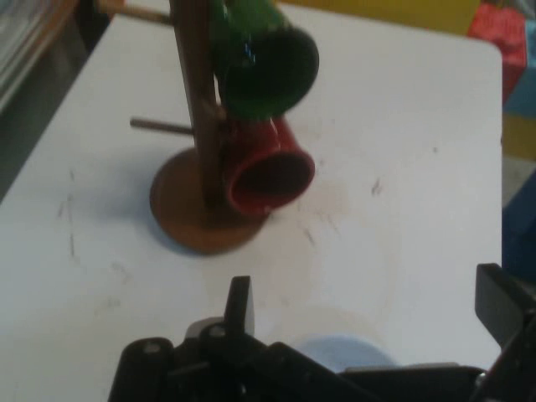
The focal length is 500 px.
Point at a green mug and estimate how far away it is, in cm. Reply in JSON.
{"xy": [265, 59], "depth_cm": 46.8}
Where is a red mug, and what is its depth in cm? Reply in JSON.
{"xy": [269, 171], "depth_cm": 58.3}
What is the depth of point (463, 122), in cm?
68.1
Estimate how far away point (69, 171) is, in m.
0.621
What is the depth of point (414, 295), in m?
0.552
